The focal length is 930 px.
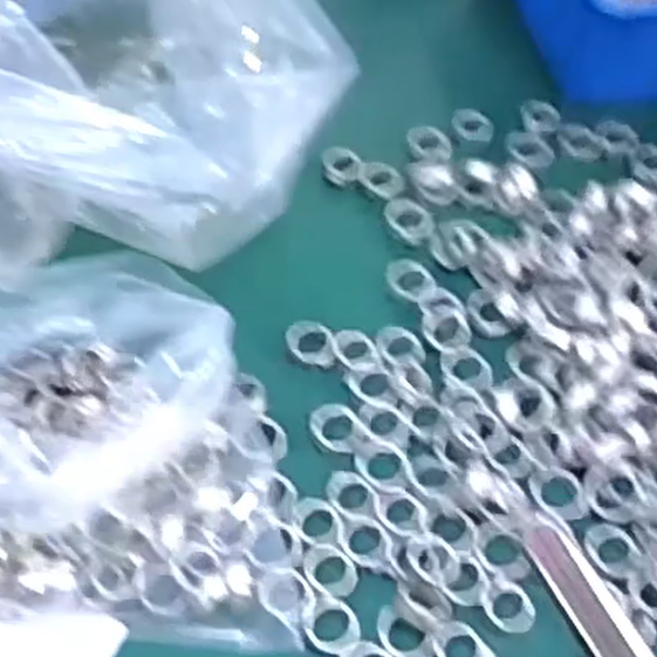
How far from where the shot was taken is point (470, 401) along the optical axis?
1.458ft

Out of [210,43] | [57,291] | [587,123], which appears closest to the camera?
[57,291]

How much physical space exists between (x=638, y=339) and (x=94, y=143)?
276mm

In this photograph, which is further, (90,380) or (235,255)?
(235,255)

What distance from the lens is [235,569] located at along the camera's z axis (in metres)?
0.36

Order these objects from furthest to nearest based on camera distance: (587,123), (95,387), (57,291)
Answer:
1. (587,123)
2. (57,291)
3. (95,387)

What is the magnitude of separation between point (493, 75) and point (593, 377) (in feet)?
0.85

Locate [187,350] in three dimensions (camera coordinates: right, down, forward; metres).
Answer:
(-0.056, 0.009, 0.366)

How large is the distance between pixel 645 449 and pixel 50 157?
11.98 inches

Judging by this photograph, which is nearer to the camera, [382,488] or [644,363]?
[382,488]

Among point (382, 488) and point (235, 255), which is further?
point (235, 255)

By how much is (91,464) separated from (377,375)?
0.517ft

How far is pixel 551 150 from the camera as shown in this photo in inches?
21.89

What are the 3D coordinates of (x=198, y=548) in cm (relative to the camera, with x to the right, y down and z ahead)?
(-5.3, 9.0, 36.8)

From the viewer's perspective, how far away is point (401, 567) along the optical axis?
38.6cm

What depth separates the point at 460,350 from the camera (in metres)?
0.46

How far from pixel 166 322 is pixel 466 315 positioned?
0.17 m

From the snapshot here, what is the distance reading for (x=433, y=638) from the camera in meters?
0.37

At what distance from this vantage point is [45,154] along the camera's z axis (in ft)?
1.43

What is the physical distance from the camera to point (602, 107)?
22.95 inches

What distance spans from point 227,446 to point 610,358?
18.7 centimetres

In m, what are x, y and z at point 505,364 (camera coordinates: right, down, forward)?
(0.084, 0.019, 0.461)

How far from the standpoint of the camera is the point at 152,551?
0.37m
